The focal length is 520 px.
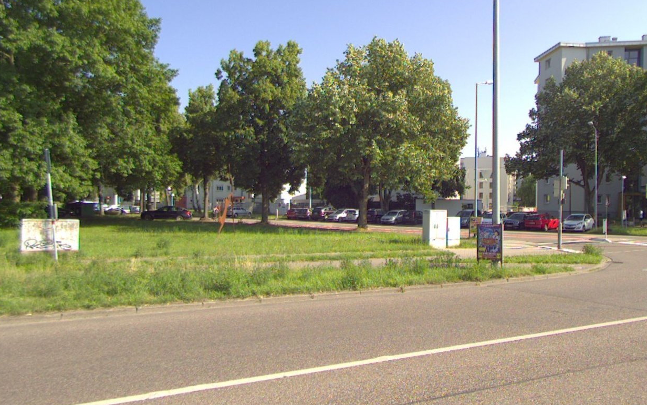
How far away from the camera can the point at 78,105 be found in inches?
1575

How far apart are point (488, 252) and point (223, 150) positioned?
28063 millimetres

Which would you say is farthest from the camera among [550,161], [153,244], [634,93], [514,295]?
[550,161]

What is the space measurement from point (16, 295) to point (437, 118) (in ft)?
93.0

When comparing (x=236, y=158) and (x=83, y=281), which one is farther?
(x=236, y=158)

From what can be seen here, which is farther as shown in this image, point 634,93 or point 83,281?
point 634,93

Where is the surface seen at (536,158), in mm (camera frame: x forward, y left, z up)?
(55809, -23374, 4674)

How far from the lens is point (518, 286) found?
10423mm

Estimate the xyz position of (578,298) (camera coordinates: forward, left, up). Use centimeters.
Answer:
(887, -447, -161)

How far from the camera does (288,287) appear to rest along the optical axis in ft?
30.6

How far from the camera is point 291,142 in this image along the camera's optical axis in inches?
1138

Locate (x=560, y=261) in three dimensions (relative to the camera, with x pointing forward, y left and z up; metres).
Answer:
(14.80, -6.91, -1.63)

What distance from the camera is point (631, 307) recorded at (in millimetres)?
7881

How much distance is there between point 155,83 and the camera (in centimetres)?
4048

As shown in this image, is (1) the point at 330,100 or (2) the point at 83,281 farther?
(1) the point at 330,100

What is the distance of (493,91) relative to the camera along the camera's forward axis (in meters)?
13.1

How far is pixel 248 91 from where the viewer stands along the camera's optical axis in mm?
37735

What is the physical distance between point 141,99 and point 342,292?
110 ft

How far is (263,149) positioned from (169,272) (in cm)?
2859

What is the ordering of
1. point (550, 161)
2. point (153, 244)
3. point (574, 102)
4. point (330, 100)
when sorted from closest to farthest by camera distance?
1. point (153, 244)
2. point (330, 100)
3. point (574, 102)
4. point (550, 161)

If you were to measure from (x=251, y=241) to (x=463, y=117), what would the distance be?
1841cm

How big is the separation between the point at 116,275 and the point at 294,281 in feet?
9.77

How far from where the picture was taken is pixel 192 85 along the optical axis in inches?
1855
